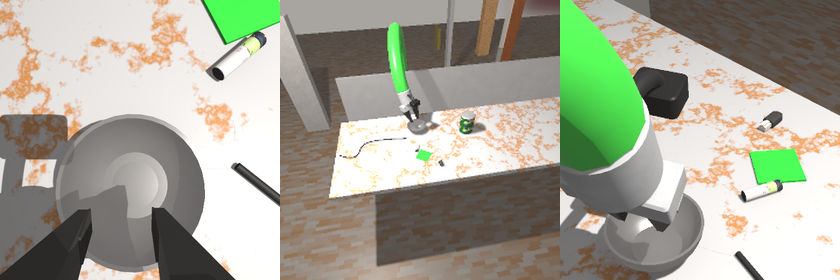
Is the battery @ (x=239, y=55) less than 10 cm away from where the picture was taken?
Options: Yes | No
No

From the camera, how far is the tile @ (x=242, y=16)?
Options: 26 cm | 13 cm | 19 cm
19 cm

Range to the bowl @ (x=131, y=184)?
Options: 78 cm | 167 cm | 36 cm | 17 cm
17 cm

